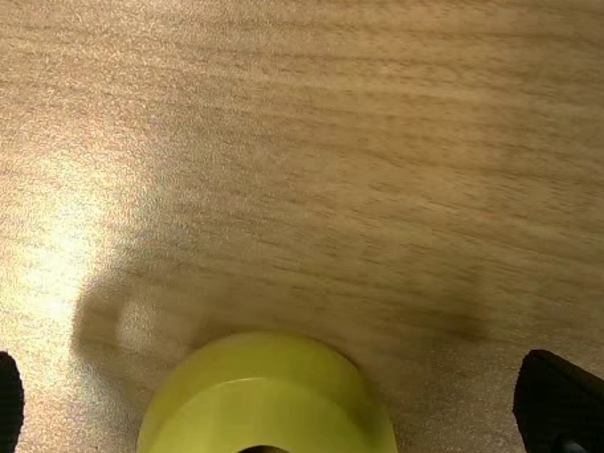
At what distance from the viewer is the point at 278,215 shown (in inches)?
4.09

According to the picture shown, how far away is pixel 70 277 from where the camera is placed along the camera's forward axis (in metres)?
0.11

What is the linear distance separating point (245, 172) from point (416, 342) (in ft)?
0.16

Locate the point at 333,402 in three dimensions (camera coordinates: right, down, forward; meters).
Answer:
(0.005, 0.030, 0.090)

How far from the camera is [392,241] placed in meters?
0.10

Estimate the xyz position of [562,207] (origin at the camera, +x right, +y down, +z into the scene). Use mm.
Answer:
(51, -4, 104)

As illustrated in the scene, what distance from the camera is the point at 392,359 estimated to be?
109mm

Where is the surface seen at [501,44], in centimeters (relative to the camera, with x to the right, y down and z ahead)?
(3.8, -3.5, 9.9)

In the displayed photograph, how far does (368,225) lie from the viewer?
104mm

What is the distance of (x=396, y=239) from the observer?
105 millimetres

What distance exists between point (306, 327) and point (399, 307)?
0.02 metres

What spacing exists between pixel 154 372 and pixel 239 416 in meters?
0.03

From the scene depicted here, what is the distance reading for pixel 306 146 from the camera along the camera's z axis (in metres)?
0.10

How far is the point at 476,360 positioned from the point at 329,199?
45mm

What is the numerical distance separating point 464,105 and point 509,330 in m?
0.05

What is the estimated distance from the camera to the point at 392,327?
108mm

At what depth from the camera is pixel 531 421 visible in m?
0.09
